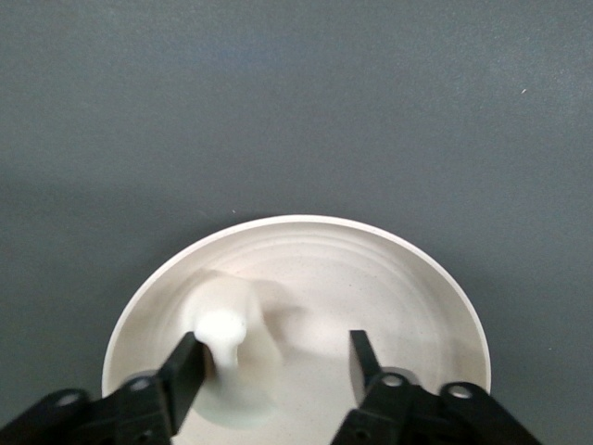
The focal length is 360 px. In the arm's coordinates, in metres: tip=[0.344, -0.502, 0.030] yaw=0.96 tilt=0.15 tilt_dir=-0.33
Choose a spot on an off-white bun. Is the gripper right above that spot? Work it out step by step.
Off-white bun: at (227, 338)
Where the gripper would land: (277, 331)
Gap right in the image ≈ -0.019 m
Gap up in the image ≈ 0.022 m
Image right, in the arm's axes = (cos(yaw), sin(yaw)) = (cos(0.96), sin(0.96)) = (0.574, 0.819)
Image up, in the arm's axes = (-sin(yaw), cos(yaw)) = (-0.819, 0.574)
Move = gap right × image right + gap up × image up = -0.019 × (0.574, 0.819) + 0.022 × (-0.819, 0.574) = (-0.029, -0.003) m
Target = tip + move = (0.344, -0.502) + (-0.029, -0.003) = (0.315, -0.505) m
Distance to move = √((-0.029)² + (-0.003)²) = 0.029 m
Lined up (within 0.02 m)? 0.029 ≥ 0.02, so no
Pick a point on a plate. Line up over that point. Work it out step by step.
Plate: at (398, 279)
Where the gripper would land: (277, 331)
Gap right in the image ≈ 0.062 m
Gap up in the image ≈ 0.029 m
Image right, in the arm's axes = (cos(yaw), sin(yaw)) = (cos(0.96), sin(0.96)) = (0.574, 0.819)
Image up, in the arm's axes = (-sin(yaw), cos(yaw)) = (-0.819, 0.574)
Move = gap right × image right + gap up × image up = 0.062 × (0.574, 0.819) + 0.029 × (-0.819, 0.574) = (0.012, 0.067) m
Target = tip + move = (0.344, -0.502) + (0.012, 0.067) = (0.356, -0.435) m
Distance to move = √(0.012² + 0.067²) = 0.068 m
Lined up to begin with (within 0.02 m)? 0.068 ≥ 0.02, so no
